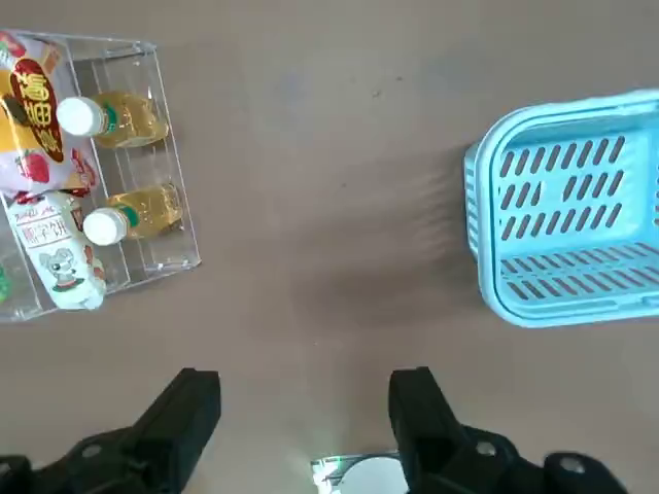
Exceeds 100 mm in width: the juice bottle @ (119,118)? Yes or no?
no

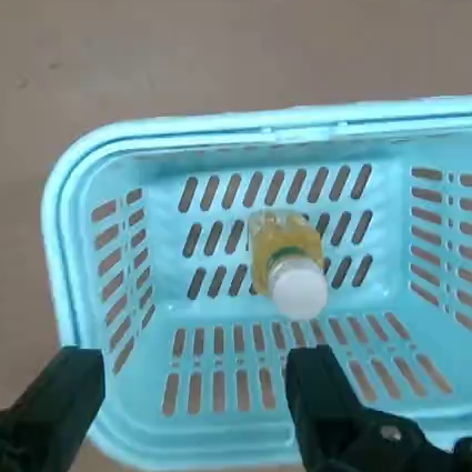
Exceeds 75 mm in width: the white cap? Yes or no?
no

